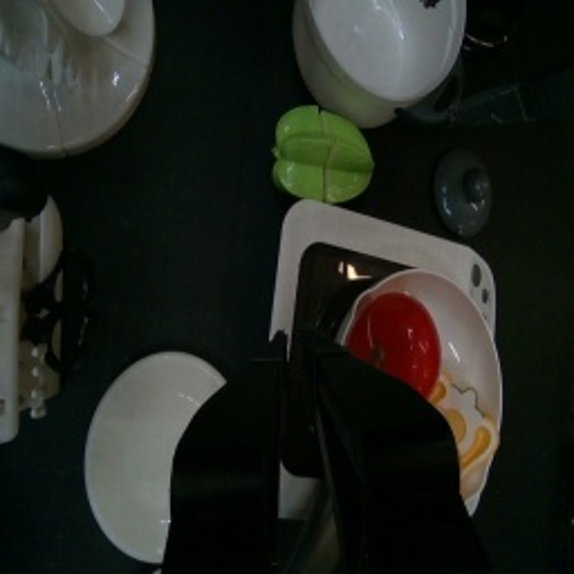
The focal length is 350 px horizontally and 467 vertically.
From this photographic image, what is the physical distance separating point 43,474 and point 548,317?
1.309 feet

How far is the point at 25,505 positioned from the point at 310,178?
0.762 ft

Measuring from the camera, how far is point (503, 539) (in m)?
0.294

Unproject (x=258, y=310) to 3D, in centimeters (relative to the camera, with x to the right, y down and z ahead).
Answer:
(-2.0, 1.1, 24.6)

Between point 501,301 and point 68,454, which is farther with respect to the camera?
point 501,301

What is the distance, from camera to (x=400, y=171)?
279 mm

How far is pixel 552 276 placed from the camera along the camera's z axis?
31.3 centimetres

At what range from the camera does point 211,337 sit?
0.781 feet

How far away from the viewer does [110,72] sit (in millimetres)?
223

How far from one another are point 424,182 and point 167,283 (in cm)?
20.8

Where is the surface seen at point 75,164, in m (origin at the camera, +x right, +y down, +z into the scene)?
(-0.136, -0.060, 0.223)

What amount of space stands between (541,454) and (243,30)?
14.15 inches

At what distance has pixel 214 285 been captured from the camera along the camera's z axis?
23.9 centimetres

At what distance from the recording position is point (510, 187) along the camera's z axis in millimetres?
305

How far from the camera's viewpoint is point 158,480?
21.8cm

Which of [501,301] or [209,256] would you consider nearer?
[209,256]

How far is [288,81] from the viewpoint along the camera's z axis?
258 mm

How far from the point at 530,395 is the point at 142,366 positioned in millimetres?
314

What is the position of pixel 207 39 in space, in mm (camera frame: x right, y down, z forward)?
(-57, -132, 245)

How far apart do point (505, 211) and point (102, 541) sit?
14.16 inches
